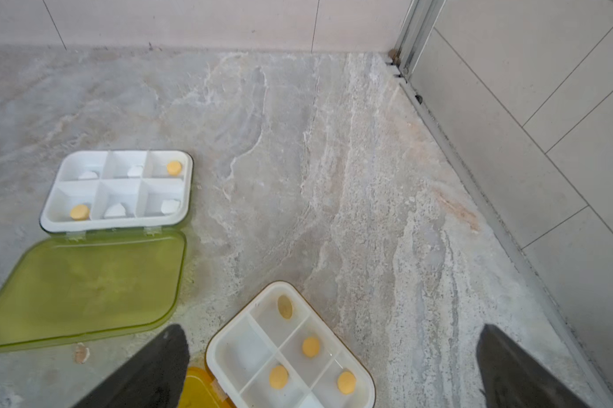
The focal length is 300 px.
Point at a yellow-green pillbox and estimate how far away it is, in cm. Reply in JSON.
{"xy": [118, 190], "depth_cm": 23.0}
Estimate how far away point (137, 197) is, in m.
0.23
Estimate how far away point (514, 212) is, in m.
0.33
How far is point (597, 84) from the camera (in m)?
0.25
